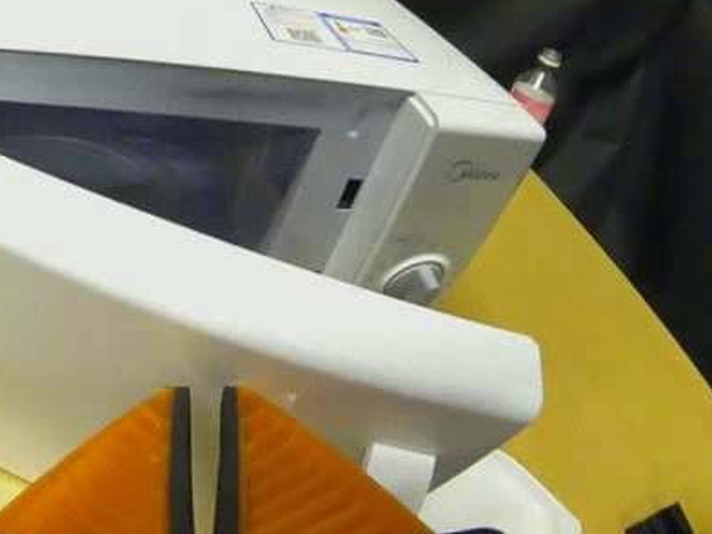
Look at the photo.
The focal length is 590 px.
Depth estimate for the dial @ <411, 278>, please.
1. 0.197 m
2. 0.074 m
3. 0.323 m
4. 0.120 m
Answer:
3.
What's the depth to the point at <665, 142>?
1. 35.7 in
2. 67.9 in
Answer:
1.
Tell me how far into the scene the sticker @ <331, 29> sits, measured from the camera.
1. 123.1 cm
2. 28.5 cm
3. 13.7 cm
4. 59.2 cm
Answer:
2.
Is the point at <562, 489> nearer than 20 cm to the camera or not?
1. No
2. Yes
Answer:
1.
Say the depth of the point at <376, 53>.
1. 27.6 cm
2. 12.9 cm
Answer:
1.
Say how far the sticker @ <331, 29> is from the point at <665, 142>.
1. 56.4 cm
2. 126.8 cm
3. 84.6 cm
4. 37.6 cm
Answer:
3.
